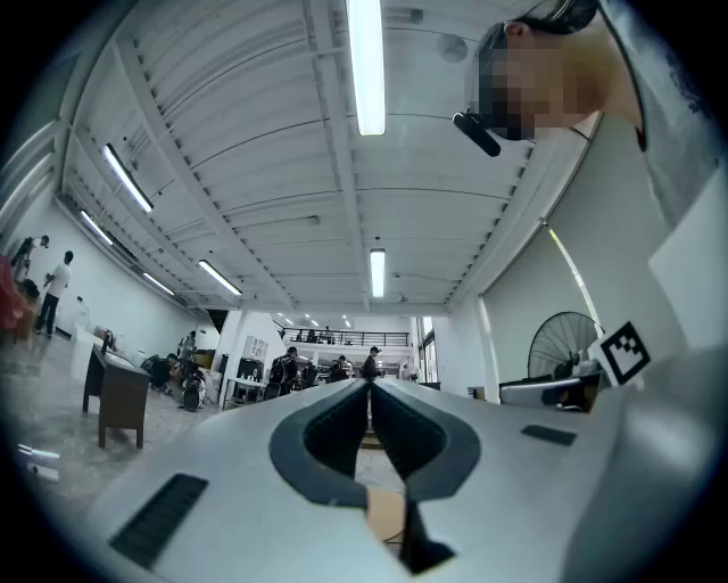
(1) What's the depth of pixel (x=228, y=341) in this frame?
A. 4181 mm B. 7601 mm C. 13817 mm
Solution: A.
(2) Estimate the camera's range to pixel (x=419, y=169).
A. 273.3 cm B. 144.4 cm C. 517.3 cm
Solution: B.
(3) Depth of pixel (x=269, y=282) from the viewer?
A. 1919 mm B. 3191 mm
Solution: B.
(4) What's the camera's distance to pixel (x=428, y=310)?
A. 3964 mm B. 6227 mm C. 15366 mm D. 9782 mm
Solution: A.
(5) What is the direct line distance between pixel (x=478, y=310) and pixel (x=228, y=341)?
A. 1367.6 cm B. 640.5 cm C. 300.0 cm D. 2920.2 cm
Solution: B.
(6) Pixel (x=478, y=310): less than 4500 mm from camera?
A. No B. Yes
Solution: B.
